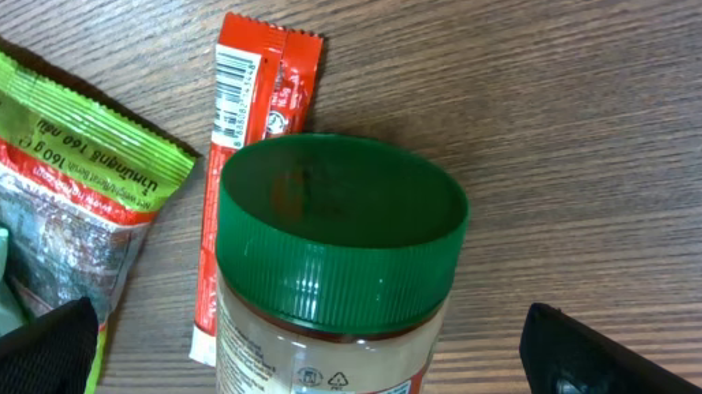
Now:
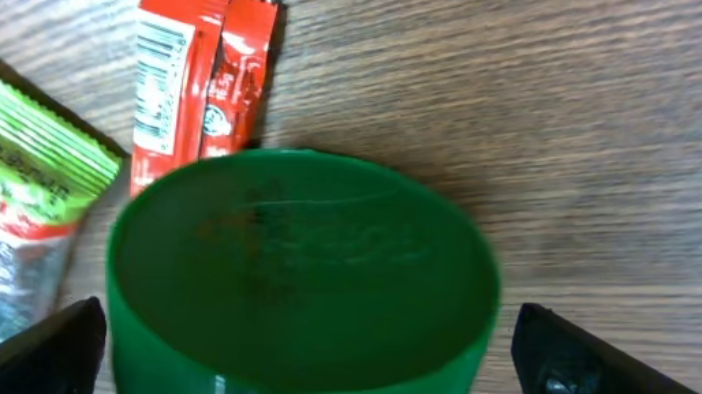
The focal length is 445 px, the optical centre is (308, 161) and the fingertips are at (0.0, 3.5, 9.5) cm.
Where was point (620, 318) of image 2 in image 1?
[573, 246]
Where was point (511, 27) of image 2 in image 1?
[484, 47]
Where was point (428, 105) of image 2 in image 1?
[430, 103]
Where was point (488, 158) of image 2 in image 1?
[474, 137]
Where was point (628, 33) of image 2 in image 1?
[558, 49]
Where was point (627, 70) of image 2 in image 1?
[560, 72]
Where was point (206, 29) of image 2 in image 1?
[270, 57]
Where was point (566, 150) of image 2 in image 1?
[526, 128]
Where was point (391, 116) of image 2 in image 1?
[404, 112]
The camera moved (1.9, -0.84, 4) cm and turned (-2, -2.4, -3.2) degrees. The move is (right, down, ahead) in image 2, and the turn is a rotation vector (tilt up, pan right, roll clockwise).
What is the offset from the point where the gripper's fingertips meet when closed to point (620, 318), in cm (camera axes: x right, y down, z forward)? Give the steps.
In image 1: (573, 246)
Lens distortion: small
Without the rotation = (573, 246) rotated by (2, 2.4, 3.2) degrees = (592, 247)
Disparity in y = 247 - 318 = -71 px
Pixels from centre = 247 - 161 = 86 px
Depth = (focal length × move down - pixels from centre × move ahead) / disparity = (445 × (-0.84) - 86 × 4) / (-71) = (-373.8 - 344) / (-71) = -717.8 / (-71) = 10.1 cm
Right of the camera = (x - centre x) × depth / focal length = (620 - 308) × 10.1 / 445 = 7.1 cm
Down from the camera = (y - centre y) × depth / focal length = (318 - 161) × 10.1 / 445 = 3.6 cm
Offset = (right, down, depth) - fingertips = (7.1, 3.6, 10.1) - (0.0, 3.5, 9.5) = (7.1, 0.1, 0.6) cm
Is that point where the fingertips would close? no
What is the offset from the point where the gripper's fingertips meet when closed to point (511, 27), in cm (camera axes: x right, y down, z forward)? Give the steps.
In image 1: (484, 47)
Lens distortion: small
Without the rotation = (484, 47) rotated by (2, 2.4, 3.2) degrees = (514, 39)
Disparity in y = 39 - 27 = 12 px
Pixels from centre = 39 - 161 = -122 px
Depth = (focal length × move down - pixels from centre × move ahead) / disparity = (445 × (-0.84) - (-122) × 4) / 12 = (-373.8 - (-488)) / 12 = 114.2 / 12 = 9.5 cm
Right of the camera = (x - centre x) × depth / focal length = (511 - 308) × 9.5 / 445 = 4.3 cm
Down from the camera = (y - centre y) × depth / focal length = (27 - 161) × 9.5 / 445 = -2.9 cm
Offset = (right, down, depth) - fingertips = (4.3, -2.9, 9.5) - (0.0, 3.5, 9.5) = (4.3, -6.4, 0.0) cm
Is that point where the fingertips would close? no
